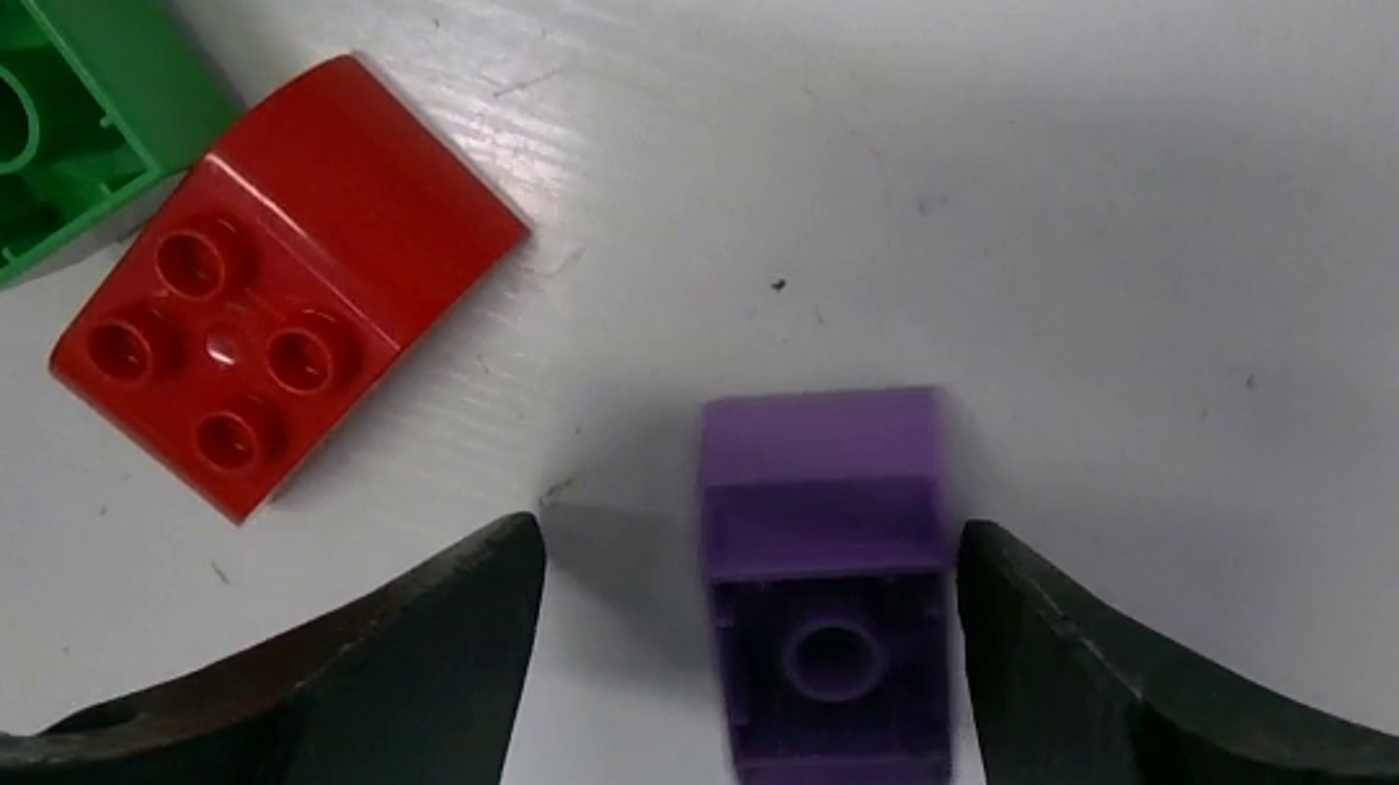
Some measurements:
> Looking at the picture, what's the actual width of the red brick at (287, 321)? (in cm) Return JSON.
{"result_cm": 3}
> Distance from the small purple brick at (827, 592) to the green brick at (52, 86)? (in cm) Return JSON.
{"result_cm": 11}
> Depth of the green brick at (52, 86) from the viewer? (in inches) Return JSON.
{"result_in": 4}
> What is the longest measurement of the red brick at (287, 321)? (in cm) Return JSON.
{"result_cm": 6}
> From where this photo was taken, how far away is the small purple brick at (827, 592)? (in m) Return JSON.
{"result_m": 0.13}
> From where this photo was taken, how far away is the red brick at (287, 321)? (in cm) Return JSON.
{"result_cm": 12}
